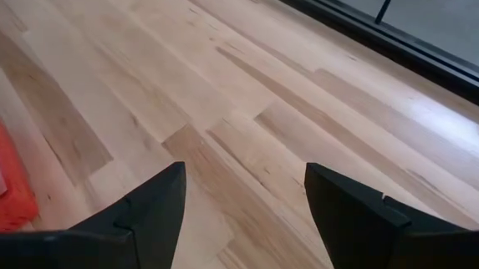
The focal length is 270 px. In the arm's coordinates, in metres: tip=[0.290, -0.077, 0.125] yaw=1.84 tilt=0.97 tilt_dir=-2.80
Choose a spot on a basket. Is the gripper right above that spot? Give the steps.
Basket: pixel (22, 204)
Going straight down, the gripper lands at: (254, 243)
Error right in the image ~ -0.186 m
Error up in the image ~ 0.023 m
Image right, in the arm's axes = (cos(yaw), sin(yaw)) = (cos(1.84), sin(1.84)) = (-0.266, 0.964)
Image up, in the arm's axes = (-sin(yaw), cos(yaw)) = (-0.964, -0.266)
Move = error right * image right + error up * image up = -0.186 * (-0.266, 0.964) + 0.023 * (-0.964, -0.266) = (0.027, -0.185) m
Target = tip + move = (0.290, -0.077) + (0.027, -0.185) = (0.317, -0.262) m
Distance to move = sqrt(0.027**2 + (-0.185)**2) = 0.187 m
Lined up (within 0.02 m)? 0.187 >= 0.02, so no
